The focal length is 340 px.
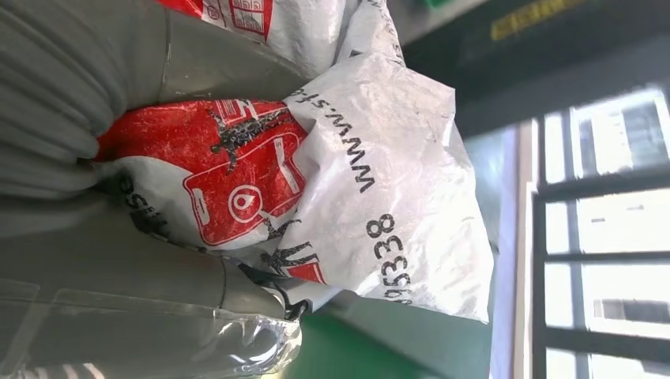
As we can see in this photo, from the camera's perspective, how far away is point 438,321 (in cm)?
39.8

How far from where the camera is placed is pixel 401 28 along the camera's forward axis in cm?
41.4

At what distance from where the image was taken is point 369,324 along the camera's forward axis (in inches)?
12.56
